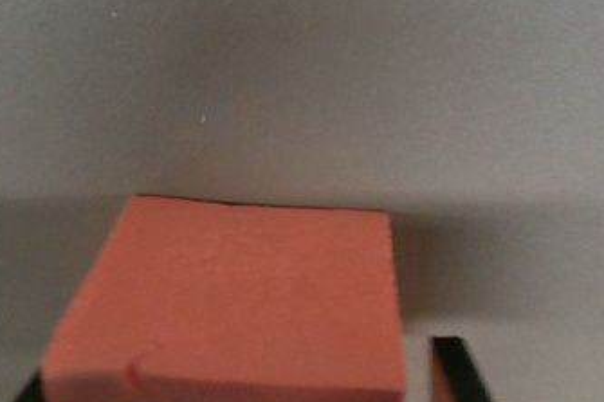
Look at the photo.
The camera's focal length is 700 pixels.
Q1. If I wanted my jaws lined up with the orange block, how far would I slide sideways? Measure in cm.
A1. 0.5 cm left

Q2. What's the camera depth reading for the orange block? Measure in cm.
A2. 12.1 cm

